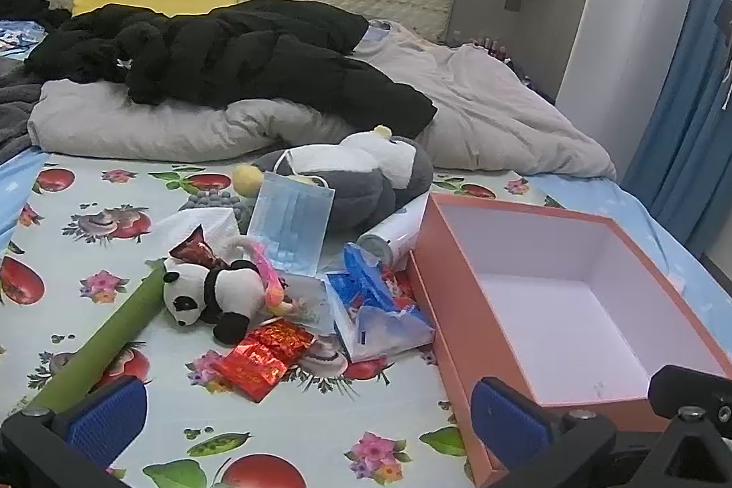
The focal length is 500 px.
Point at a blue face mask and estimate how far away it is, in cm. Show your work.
Pixel: (290, 217)
Edges: (252, 216), (325, 232)
Size in the image = sqrt((325 - 252)^2 + (232 - 216)^2) = 75 px
True size ≈ 9.3 cm
Depth = focal length * true size / size in the image = 500 * 9.3 / 75 = 62.0 cm
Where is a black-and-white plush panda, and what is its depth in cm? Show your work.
Pixel: (219, 295)
Edges: (164, 301), (263, 303)
Size in the image = sqrt((263 - 164)^2 + (303 - 301)^2) = 99 px
True size ≈ 10.6 cm
Depth = focal length * true size / size in the image = 500 * 10.6 / 99 = 53.5 cm
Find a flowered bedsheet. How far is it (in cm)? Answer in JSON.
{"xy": [346, 441], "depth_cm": 44.3}
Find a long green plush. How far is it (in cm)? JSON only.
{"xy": [74, 380], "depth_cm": 41.5}
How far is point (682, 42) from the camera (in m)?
1.864
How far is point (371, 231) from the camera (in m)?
0.655
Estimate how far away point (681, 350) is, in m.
0.492
